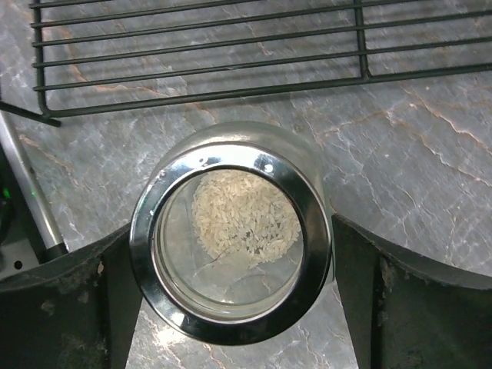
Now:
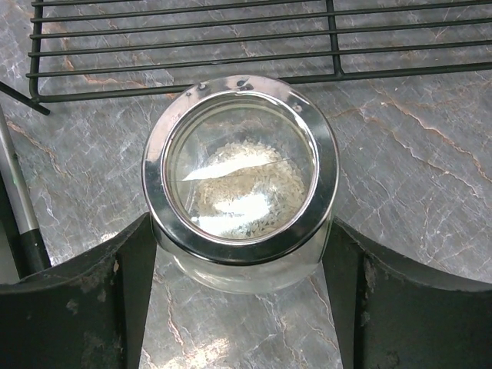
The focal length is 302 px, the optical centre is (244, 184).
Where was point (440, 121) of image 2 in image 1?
[473, 124]
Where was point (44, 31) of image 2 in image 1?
[45, 36]
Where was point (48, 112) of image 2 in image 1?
[60, 124]
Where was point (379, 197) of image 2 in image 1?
[404, 206]
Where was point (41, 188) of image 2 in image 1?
[61, 203]
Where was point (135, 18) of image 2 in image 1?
[142, 17]
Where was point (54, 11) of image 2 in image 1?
[54, 11]
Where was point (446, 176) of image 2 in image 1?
[476, 183]
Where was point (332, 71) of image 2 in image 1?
[358, 72]
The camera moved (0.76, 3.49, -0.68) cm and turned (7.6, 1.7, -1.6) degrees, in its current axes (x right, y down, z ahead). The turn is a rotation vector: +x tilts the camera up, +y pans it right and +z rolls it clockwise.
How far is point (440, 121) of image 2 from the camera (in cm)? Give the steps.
Match in image 1: (473, 124)
Lens distortion: small
Corrected for the turn = (473, 124) rotated by (-7.6, -1.7, 1.6) degrees = (457, 172)
Disparity in y = 172 − 121 = 51 px
Pixels from centre = 172 − 184 = -12 px
Depth = (focal length × move down − pixels from centre × move ahead) ÷ disparity = (302 × 3.49 − (-12) × (-0.68)) ÷ 51 = (1053.98 − 8.16) ÷ 51 = 1045.82 ÷ 51 = 20.5 cm
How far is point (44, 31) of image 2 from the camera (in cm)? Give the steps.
Match in image 1: (45, 36)
Lens distortion: small
Corrected for the turn = (45, 36) rotated by (-7.6, -1.7, 1.6) degrees = (47, 75)
Disparity in y = 75 − 31 = 44 px
Pixels from centre = 75 − 184 = -109 px
Depth = (focal length × move down − pixels from centre × move ahead) ÷ disparity = (302 × 3.49 − (-109) × (-0.68)) ÷ 44 = (1053.98 − 74.12) ÷ 44 = 979.86 ÷ 44 = 22.3 cm
